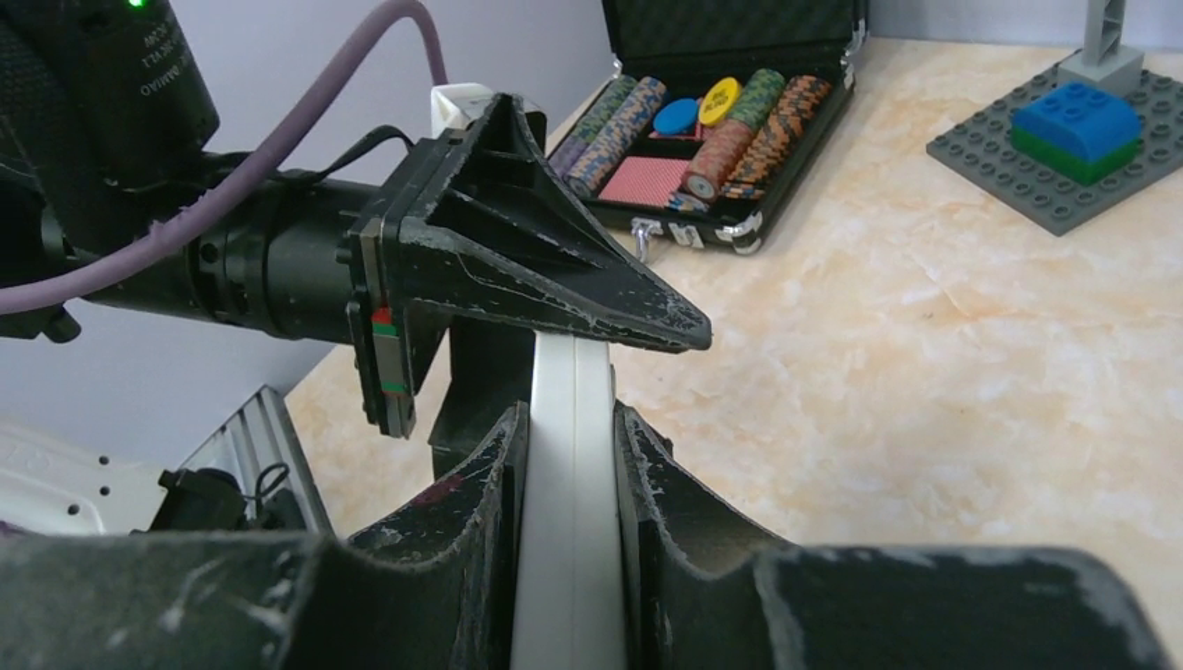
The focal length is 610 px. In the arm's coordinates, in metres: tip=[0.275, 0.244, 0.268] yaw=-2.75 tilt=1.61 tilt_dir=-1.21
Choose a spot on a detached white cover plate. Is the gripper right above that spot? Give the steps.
Detached white cover plate: pixel (67, 496)
Going straight down, the gripper lands at: (575, 422)
Error right in the picture ≈ -0.417 m
Error up in the picture ≈ 0.111 m (measured in the arm's xy plane; from this camera angle, the point appears below the landing spot)
Picture right, in the arm's axes = (cos(yaw), sin(yaw)) = (cos(-2.75), sin(-2.75)) = (-0.924, -0.382)
Picture up, in the arm's axes = (-sin(yaw), cos(yaw)) = (0.382, -0.924)
Move = error right × picture right + error up × picture up = -0.417 × (-0.924, -0.382) + 0.111 × (0.382, -0.924) = (0.428, 0.057) m
New position = tip + move = (0.275, 0.244) + (0.428, 0.057) = (0.703, 0.301) m
Length of the move = √(0.428² + 0.057²) = 0.432 m
Lined up (within 0.02 m)? 0.432 ≥ 0.02, so no
